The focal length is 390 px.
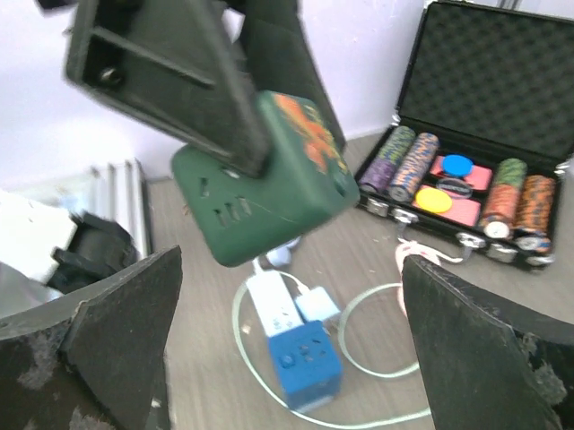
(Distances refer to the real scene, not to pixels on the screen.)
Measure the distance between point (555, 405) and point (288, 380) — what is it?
32.5 centimetres

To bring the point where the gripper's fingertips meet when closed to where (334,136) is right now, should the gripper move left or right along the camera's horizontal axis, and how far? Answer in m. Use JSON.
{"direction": "right", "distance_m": 0.022}

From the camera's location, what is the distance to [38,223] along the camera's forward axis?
386 mm

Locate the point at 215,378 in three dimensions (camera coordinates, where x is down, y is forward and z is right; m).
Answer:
(0.189, 0.447, -0.082)

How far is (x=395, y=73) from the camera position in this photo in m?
0.756

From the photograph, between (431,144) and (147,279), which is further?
(431,144)

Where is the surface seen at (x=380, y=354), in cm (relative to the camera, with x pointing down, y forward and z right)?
(16.6, 45.7, 11.2)

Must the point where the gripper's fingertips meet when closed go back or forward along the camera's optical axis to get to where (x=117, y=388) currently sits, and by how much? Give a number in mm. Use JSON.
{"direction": "back", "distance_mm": 50}

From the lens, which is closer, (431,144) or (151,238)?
(151,238)

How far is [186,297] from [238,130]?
0.422 meters

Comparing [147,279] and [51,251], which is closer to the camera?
[147,279]

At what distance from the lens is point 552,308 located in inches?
19.10

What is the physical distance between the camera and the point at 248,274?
1.782 feet

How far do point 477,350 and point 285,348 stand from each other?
1.027 feet

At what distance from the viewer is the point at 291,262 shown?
55.5 cm

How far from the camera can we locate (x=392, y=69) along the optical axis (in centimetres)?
74.4

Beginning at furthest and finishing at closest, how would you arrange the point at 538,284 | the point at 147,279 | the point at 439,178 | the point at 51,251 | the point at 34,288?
the point at 439,178 → the point at 34,288 → the point at 538,284 → the point at 51,251 → the point at 147,279

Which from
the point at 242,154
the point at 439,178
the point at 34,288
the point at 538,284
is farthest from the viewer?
the point at 439,178

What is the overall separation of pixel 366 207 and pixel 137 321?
51.7 cm

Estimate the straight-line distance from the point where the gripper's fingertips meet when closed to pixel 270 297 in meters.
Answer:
0.348

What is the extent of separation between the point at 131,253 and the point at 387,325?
321mm

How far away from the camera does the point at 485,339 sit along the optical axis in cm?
8.2

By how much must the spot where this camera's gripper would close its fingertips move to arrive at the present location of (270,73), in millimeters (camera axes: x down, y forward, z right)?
(-90, 48, -10)

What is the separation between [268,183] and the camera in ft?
0.478

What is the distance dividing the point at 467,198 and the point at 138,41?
1.849ft

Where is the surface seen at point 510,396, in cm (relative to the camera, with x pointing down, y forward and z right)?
(3.5, 7.3, 4.3)

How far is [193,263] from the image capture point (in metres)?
0.561
